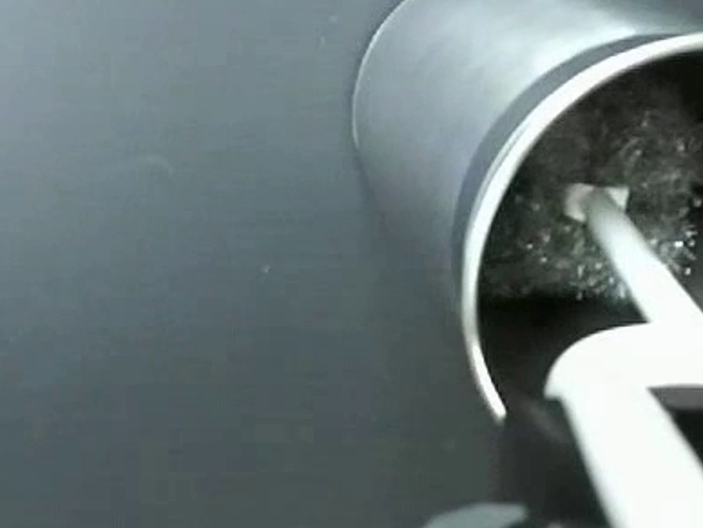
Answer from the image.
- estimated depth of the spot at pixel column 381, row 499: 47.6 cm
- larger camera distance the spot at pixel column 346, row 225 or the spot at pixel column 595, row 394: the spot at pixel column 346, row 225
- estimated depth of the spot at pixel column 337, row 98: 43.9 cm
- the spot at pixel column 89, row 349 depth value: 45.6 cm
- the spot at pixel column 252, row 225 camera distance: 44.9 cm
